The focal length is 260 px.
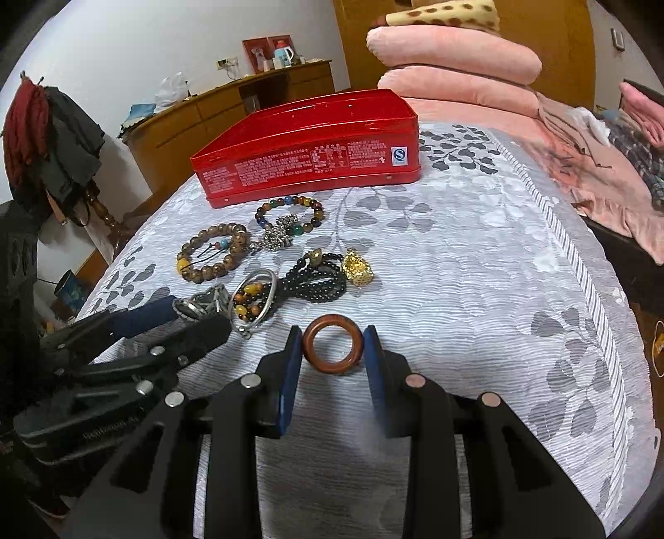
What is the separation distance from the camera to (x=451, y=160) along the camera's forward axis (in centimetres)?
25.9

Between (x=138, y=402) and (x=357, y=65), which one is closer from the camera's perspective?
(x=138, y=402)

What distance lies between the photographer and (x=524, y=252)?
0.495ft

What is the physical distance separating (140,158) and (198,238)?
5.723 ft

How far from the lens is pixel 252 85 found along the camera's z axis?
1.609 metres

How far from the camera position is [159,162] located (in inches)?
46.35

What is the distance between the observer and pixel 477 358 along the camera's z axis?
0.366 feet

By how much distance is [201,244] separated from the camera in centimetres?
22.6

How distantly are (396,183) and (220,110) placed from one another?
1.731 m

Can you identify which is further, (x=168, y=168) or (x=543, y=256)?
(x=168, y=168)

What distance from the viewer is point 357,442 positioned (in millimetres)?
97

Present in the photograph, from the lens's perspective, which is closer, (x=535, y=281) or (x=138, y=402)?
(x=138, y=402)

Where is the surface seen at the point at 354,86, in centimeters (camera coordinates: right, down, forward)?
(33.3, -288.5, 319.4)

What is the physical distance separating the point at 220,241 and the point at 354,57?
4.123m

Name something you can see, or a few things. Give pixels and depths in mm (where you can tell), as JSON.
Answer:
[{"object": "grey leaf-patterned bedspread", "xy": [477, 290], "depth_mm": 140}, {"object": "gold charm", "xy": [358, 268], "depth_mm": 162}, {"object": "brown wooden ring", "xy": [332, 365]}]

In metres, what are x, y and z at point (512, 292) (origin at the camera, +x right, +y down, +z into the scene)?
(0.114, 0.013, 0.132)

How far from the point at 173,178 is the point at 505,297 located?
1702 mm

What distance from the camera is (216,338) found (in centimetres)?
12.3
